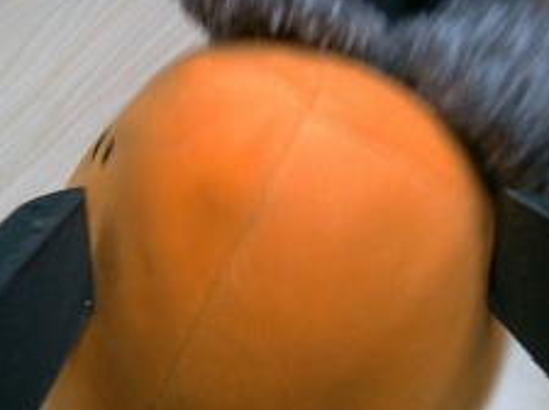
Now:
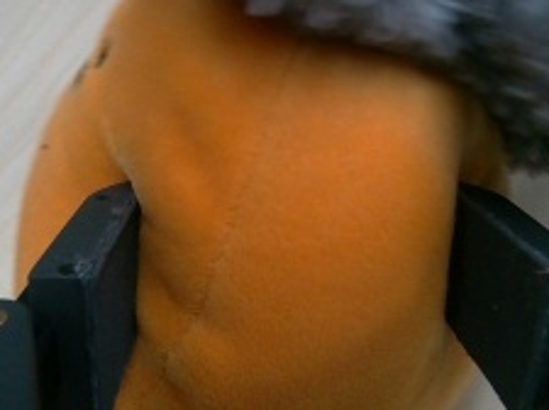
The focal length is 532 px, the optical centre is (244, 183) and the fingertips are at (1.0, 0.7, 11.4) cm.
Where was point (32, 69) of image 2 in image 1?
[42, 83]
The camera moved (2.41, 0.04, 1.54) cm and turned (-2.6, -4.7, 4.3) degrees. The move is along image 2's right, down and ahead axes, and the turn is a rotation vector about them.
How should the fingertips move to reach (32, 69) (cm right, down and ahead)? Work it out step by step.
Match in image 1: (42, 83)
Lens distortion: small
With the camera's turn undone = (42, 83) rotated by (2.6, 4.7, -4.3) degrees = (81, 75)
Shift in x = 81 - 32 = 49 px
Pixels from centre = 81 - 244 = -163 px
Depth = (focal length * move right - pixels from centre * move ahead) / shift = (532 * 2.41 - (-163) * 1.54) / 49 = (1282.12 - (-251.02)) / 49 = 1533.14 / 49 = 31.3 cm
Right of the camera = (x - centre x) * depth / focal length = (32 - 244) * 31.3 / 532 = -12.5 cm
Down from the camera = (y - centre y) * depth / focal length = (69 - 183) * 31.3 / 532 = -6.7 cm
Offset = (right, down, depth) - fingertips = (-12.5, -6.7, 31.3) - (1.0, 0.7, 11.4) = (-13.5, -7.4, 19.9) cm
Between the fingers? no
